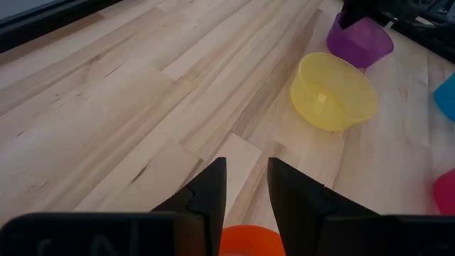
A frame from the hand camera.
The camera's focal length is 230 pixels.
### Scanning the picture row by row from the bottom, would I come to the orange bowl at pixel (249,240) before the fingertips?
Yes.

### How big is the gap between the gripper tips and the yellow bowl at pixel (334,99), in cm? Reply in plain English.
roughly 29.7 cm

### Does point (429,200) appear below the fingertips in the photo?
Yes.

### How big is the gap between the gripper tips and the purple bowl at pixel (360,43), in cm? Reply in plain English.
roughly 41.9 cm

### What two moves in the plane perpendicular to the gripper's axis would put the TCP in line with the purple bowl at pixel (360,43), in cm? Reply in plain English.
You'd move 22.7 cm right and 6.2 cm up.

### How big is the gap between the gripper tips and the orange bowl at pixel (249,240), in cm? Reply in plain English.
roughly 13.0 cm

